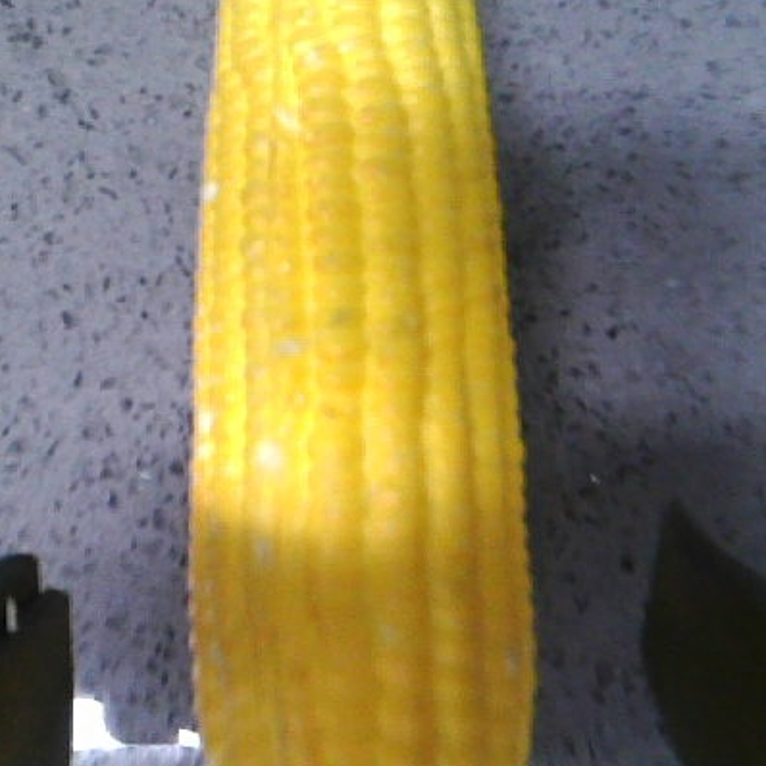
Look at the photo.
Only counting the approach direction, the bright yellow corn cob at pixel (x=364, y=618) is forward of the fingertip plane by 0.9cm.
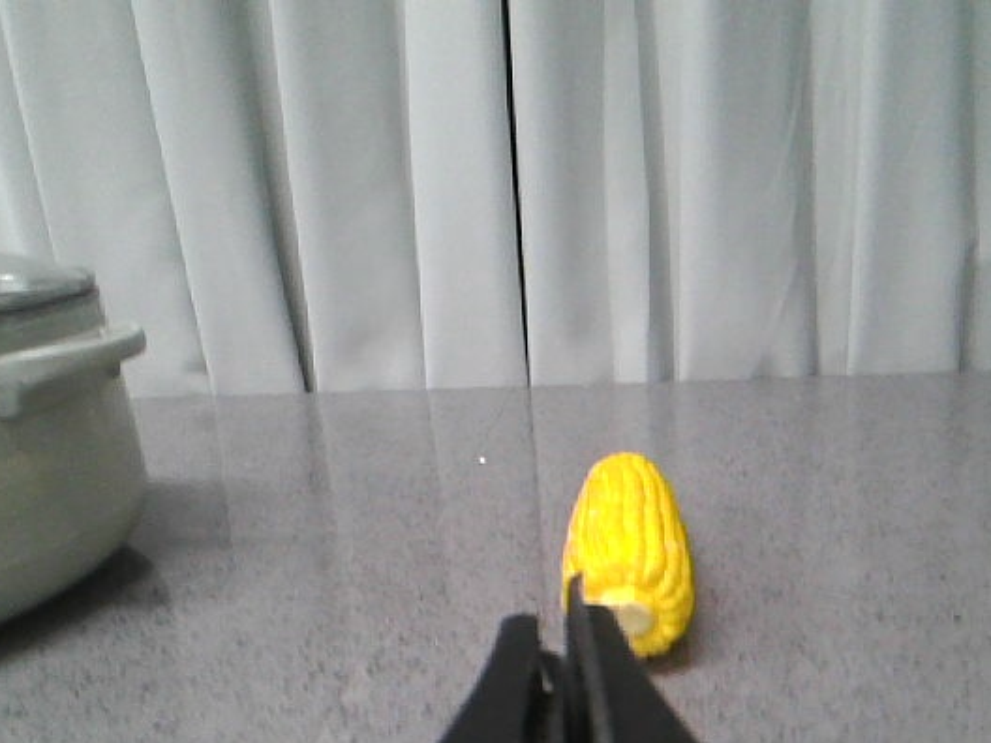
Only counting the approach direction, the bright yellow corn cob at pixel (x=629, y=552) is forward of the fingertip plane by 21.4cm.
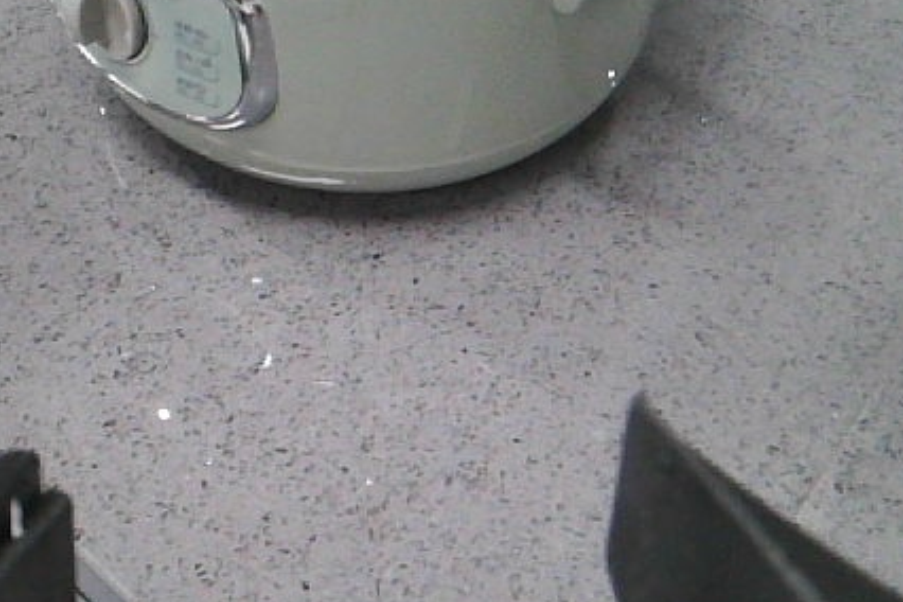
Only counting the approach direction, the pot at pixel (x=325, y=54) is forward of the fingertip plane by 23.4cm.
